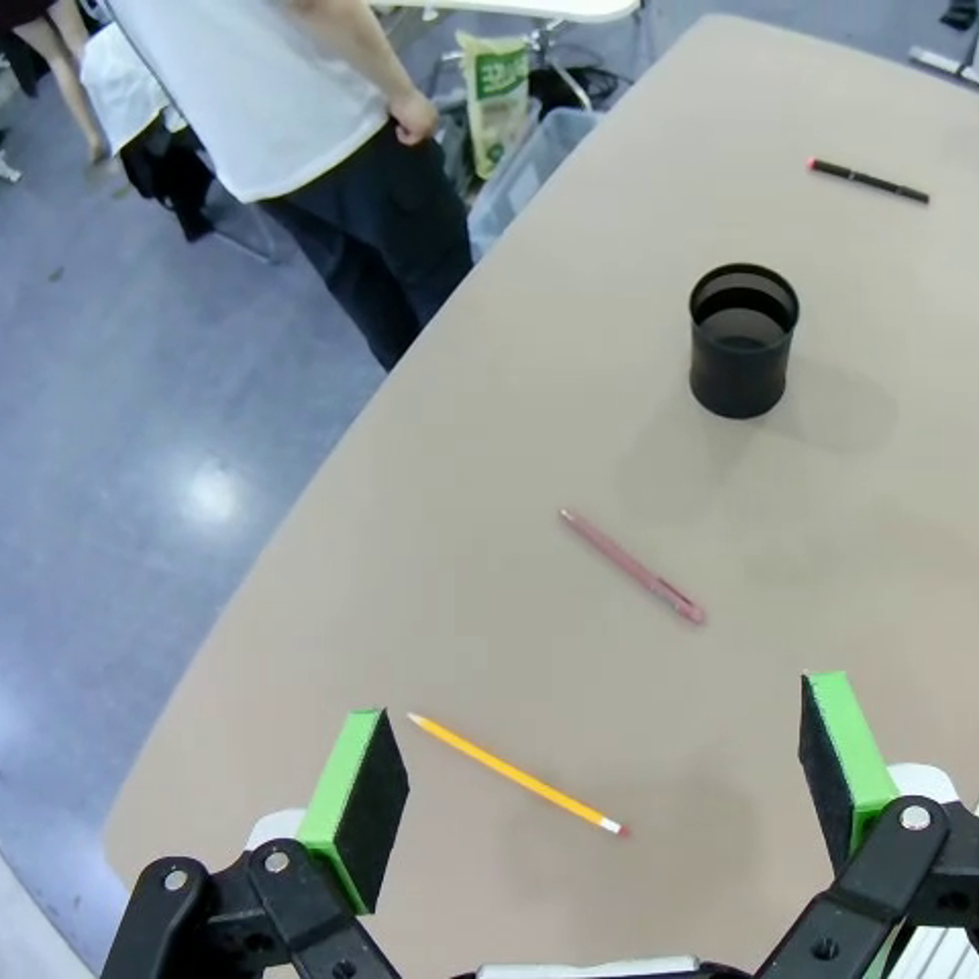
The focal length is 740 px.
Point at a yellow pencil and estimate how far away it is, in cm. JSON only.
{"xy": [514, 776], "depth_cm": 50.9}
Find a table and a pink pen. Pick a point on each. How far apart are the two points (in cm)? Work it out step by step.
Table: pixel (914, 508), depth ≈ 55.3 cm
Pink pen: pixel (635, 568), depth ≈ 56.1 cm
Offset across the image ≈ 22.9 cm
Depth offset = 56.1 - 55.3 = 0.8 cm
Distance = √(offset across the image² + depth offset²) = √(22.9² + 0.8²) = 22.9 cm
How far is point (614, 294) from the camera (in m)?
0.668
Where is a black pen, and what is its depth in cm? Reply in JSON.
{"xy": [871, 180], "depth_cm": 68.2}
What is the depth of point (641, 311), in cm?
65.8
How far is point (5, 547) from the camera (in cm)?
184.8
